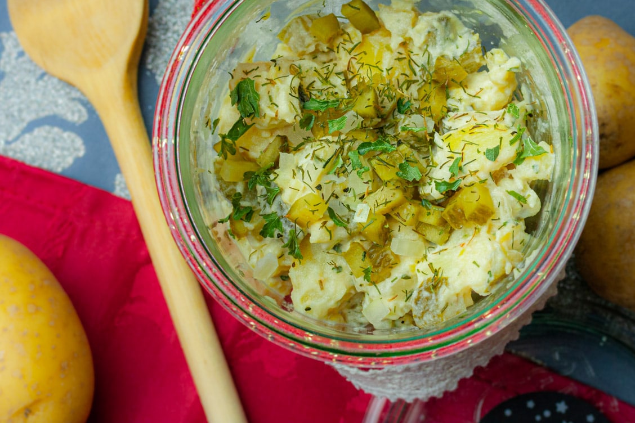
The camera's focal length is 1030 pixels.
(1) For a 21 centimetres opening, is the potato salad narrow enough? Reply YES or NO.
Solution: YES
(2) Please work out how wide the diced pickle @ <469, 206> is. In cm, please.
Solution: 1.1 centimetres
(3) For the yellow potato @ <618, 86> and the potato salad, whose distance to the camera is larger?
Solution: the yellow potato
